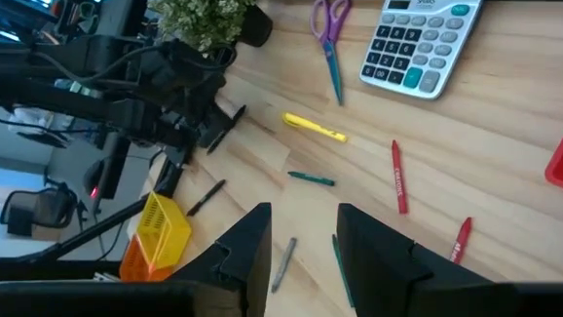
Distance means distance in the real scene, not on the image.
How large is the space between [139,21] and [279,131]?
0.819 meters

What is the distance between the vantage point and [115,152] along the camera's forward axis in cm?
101.5

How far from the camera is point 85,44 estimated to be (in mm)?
442

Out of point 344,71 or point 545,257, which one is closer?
point 545,257

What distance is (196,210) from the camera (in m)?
0.671

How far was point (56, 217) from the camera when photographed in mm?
3738

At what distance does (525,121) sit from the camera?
29.2cm

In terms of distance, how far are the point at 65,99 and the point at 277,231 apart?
1.470 ft

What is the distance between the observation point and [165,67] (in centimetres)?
42.6

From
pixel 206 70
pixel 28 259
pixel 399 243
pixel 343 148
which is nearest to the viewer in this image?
pixel 399 243

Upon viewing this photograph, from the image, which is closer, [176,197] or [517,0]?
[517,0]

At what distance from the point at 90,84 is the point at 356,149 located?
1.223 ft

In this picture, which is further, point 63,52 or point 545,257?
point 63,52

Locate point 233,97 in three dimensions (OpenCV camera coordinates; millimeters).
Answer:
(-103, -130, 672)

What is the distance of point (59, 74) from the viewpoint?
17.35 inches

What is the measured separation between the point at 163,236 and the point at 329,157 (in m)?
0.423

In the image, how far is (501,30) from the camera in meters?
0.325

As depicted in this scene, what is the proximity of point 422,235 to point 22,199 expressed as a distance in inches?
186.80

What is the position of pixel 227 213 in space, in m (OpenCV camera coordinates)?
(-0.102, 0.103, 0.592)

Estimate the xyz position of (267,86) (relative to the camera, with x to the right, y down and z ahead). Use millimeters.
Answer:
(-27, -135, 594)

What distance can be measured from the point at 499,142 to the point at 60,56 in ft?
1.831

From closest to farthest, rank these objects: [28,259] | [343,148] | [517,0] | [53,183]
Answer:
1. [517,0]
2. [343,148]
3. [28,259]
4. [53,183]

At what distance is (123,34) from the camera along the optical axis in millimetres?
1029
